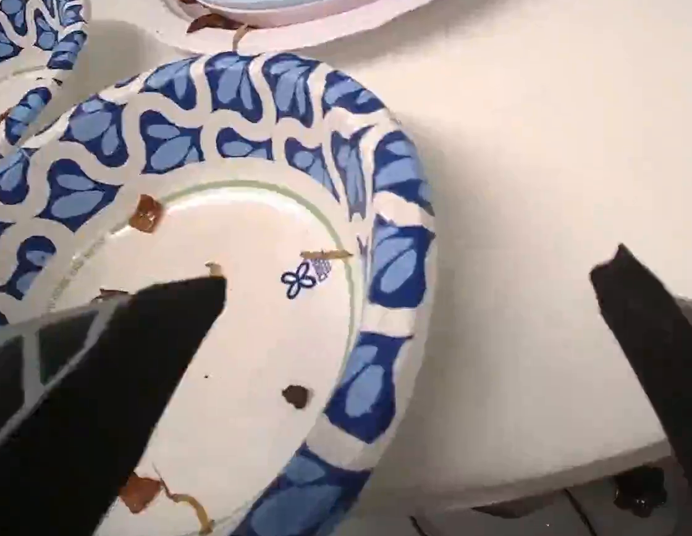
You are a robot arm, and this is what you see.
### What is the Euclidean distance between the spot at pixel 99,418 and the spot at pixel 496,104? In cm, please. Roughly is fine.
17

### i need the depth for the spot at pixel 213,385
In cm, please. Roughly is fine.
19

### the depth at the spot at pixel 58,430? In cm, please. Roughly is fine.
8

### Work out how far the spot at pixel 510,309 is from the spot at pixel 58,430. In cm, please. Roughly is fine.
12

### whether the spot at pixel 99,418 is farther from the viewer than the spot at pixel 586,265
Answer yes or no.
no

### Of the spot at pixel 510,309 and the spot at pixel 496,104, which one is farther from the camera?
spot at pixel 496,104

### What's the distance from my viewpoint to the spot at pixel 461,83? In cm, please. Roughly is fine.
22

